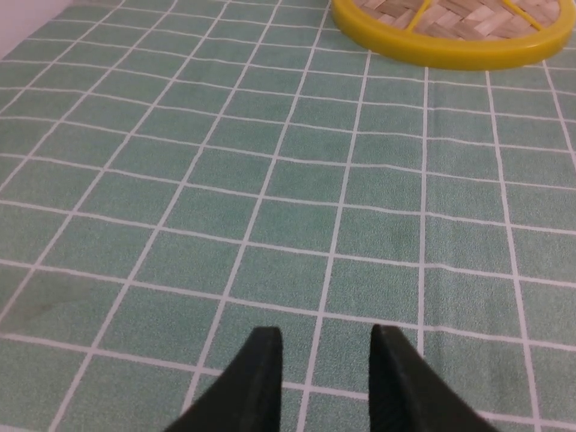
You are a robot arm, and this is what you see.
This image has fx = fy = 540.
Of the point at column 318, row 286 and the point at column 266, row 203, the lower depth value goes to the point at column 318, row 286.
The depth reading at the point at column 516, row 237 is 313 millimetres.
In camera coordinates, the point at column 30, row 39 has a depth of 499 millimetres.
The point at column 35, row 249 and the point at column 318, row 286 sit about 160 millimetres from each other.
